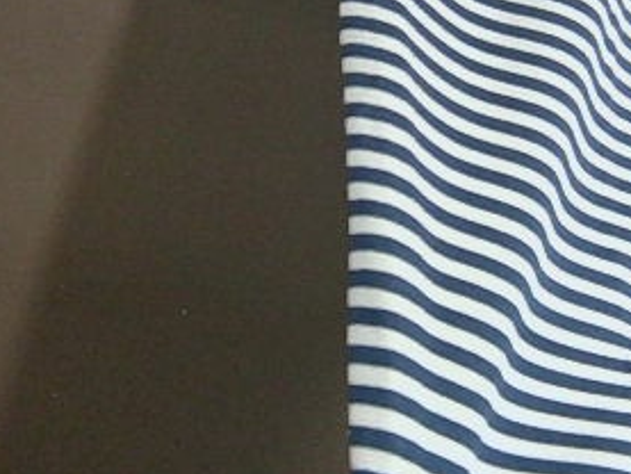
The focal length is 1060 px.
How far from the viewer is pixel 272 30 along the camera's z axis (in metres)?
0.309

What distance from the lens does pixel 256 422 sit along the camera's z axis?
1.072 ft

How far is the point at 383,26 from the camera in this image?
0.225 meters

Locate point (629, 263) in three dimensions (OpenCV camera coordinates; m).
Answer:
(0.080, 0.007, 0.274)

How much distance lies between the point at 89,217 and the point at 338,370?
0.088 metres

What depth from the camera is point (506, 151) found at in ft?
0.778

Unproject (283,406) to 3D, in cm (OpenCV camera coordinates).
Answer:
(-1.0, 5.1, 32.7)

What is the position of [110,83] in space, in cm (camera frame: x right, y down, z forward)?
(-6.0, -4.5, 30.7)

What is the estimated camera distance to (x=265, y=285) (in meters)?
0.320

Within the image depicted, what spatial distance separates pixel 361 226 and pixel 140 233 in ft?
0.409

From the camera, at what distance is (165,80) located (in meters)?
0.308

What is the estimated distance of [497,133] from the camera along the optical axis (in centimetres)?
23.7

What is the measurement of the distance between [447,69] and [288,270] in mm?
105

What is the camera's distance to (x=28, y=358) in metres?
0.316

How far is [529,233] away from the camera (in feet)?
0.768
